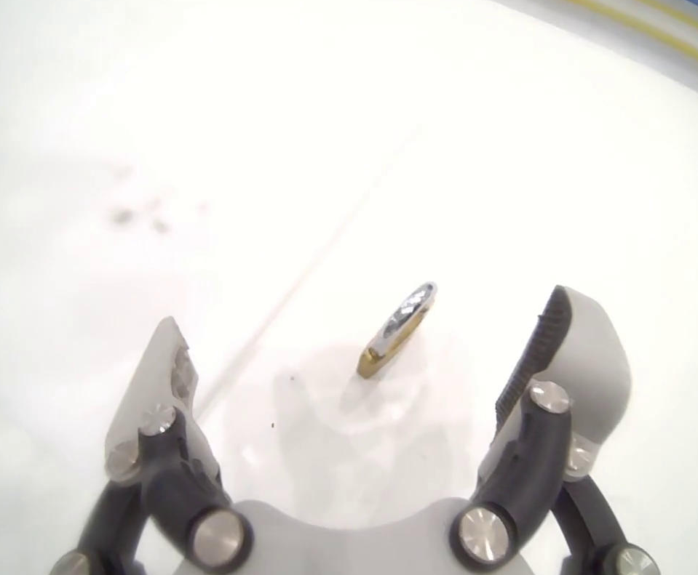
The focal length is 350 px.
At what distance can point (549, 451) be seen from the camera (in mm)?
69

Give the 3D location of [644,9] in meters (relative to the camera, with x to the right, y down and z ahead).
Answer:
(1.290, -1.228, 1.385)

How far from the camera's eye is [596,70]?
0.946ft

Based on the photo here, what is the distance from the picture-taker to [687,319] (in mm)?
210

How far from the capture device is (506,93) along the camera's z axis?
10.96 inches

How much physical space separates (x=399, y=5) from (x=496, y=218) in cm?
23.4

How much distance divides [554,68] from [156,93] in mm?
324

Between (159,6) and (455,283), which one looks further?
(159,6)

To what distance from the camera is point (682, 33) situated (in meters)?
1.34

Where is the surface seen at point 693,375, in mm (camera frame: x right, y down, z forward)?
(215, 55, 197)

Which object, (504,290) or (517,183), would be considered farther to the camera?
(517,183)

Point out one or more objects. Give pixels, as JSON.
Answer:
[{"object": "small brass lock", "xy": [399, 332]}]

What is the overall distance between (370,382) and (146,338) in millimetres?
123

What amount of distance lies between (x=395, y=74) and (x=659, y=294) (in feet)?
0.84

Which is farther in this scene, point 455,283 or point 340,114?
point 340,114

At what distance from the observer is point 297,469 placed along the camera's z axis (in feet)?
0.56

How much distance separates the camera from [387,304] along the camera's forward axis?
0.679 ft

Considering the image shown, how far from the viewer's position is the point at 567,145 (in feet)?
0.85
